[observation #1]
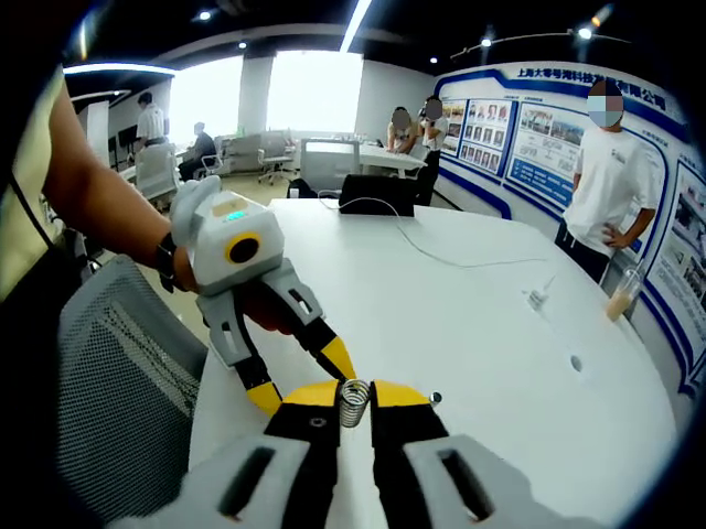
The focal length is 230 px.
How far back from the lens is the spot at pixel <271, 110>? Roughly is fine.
3.4 m
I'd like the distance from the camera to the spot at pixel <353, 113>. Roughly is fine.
3.8 m
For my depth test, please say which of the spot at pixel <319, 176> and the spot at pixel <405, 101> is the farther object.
the spot at pixel <405, 101>
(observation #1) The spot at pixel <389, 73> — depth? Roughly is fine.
3.3 m
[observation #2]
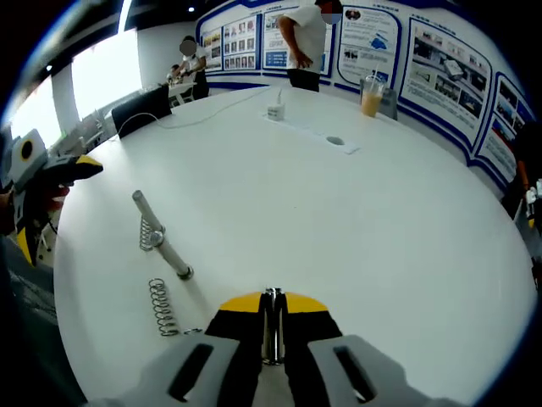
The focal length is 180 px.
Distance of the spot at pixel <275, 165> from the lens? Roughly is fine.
0.3 m
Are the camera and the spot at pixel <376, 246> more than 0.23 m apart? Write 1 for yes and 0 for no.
0
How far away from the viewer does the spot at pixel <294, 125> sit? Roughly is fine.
0.4 m
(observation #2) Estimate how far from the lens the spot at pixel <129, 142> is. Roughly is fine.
0.4 m
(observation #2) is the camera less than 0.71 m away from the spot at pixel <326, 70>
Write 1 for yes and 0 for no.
0
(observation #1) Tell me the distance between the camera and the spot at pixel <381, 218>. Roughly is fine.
0.7 m
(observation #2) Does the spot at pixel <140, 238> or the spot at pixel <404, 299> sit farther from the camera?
the spot at pixel <140, 238>
